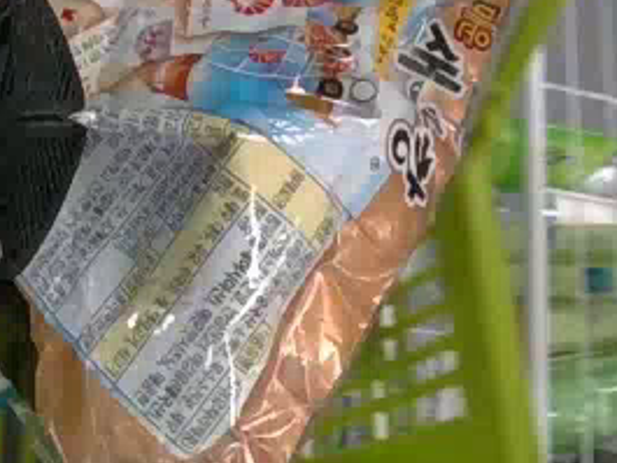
Is pixel (566,419) nearer to the point the photo was taken from than pixel (12,115)?
[A] Yes [B] No
B
Looking at this photo, what's the depth of pixel (36,38)?
[A] 64.5 cm [B] 32.8 cm [C] 16.7 cm
C
How much farther into the scene does pixel (578,261) lie than pixel (8,77)?
[A] 30.6 cm [B] 53.4 cm
B
From this vantage point, how far off is pixel (599,243)?
[A] 101.6 cm [B] 210.4 cm [C] 146.2 cm [D] 70.6 cm
D
What's the camera's distance to pixel (8,15)?
[A] 28.3 cm [B] 51.0 cm [C] 15.7 cm
C
